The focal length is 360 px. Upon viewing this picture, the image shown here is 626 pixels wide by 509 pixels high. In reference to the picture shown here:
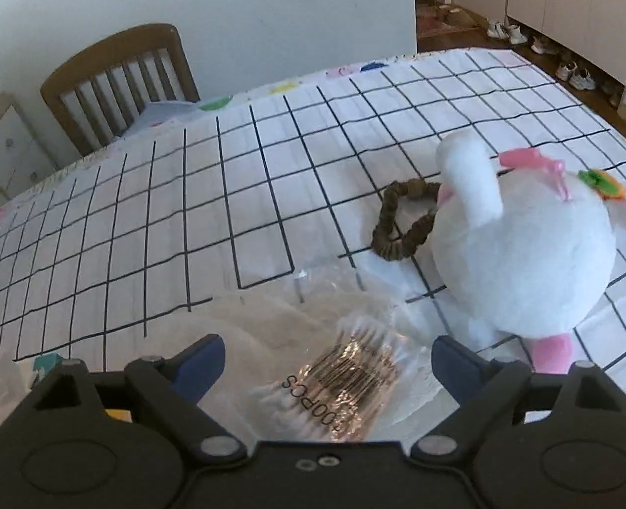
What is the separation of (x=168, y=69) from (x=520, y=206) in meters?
0.95

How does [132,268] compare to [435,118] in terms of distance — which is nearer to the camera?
[132,268]

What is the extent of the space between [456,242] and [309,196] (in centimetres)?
14.2

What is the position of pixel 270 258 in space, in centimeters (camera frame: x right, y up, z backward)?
(-3.0, -0.3, -25.7)

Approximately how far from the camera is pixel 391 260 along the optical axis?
235mm

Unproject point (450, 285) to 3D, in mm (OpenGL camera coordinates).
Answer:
(74, -17, -189)

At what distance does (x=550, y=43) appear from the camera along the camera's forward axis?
1672 millimetres

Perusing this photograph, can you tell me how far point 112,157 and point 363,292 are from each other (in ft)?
1.12

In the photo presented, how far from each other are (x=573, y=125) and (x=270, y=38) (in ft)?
3.04

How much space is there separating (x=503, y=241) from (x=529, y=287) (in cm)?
2.6

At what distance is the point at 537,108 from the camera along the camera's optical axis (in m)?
0.31

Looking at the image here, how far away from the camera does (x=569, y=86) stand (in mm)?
1543

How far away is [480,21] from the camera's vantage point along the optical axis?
203.3cm

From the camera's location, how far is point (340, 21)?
97.0 cm

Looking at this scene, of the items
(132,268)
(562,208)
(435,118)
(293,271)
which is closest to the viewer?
(562,208)

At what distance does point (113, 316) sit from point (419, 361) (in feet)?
0.73

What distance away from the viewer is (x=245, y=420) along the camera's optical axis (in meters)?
0.15

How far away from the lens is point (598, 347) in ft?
0.56

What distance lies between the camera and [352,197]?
0.906 feet

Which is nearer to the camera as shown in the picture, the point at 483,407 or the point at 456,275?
the point at 483,407

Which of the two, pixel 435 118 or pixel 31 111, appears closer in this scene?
pixel 435 118

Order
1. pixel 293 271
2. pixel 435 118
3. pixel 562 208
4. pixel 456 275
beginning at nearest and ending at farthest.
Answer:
pixel 562 208, pixel 456 275, pixel 293 271, pixel 435 118

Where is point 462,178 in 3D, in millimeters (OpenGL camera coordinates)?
(62, 32, -143)
